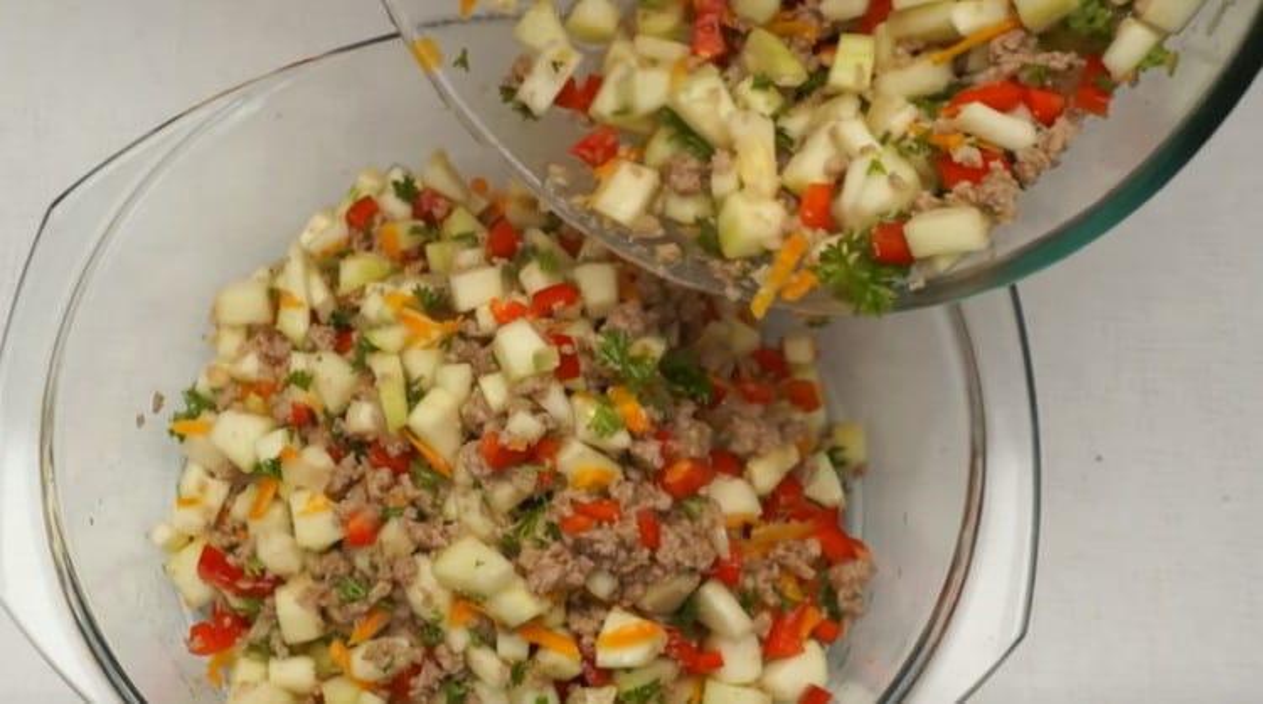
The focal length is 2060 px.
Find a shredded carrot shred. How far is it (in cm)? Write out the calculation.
Location: (975, 41)
Endpoints: (930, 59), (1017, 21)
Span in pixels = √((1017 − 930)² + (59 − 21)²) = 95 px
Actual span ≈ 2.0 cm
Depth = focal length × actual span / span in pixels = 2060 × 2.0 / 95 = 43.4 cm
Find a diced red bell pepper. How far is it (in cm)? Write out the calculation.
Location: (233, 575)
Endpoints: (197, 560), (271, 592)
Span in pixels = √((271 − 197)² + (592 − 560)²) = 81 px
Actual span ≈ 2.1 cm
Depth = focal length × actual span / span in pixels = 2060 × 2.1 / 81 = 53.4 cm
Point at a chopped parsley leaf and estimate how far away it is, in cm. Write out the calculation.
Location: (859, 275)
Endpoints: (826, 248), (893, 304)
Span in pixels = √((893 − 826)² + (304 − 248)²) = 87 px
Actual span ≈ 1.8 cm
Depth = focal length × actual span / span in pixels = 2060 × 1.8 / 87 = 42.6 cm
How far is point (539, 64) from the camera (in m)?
0.453
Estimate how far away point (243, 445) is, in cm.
52.8
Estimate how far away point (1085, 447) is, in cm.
57.7
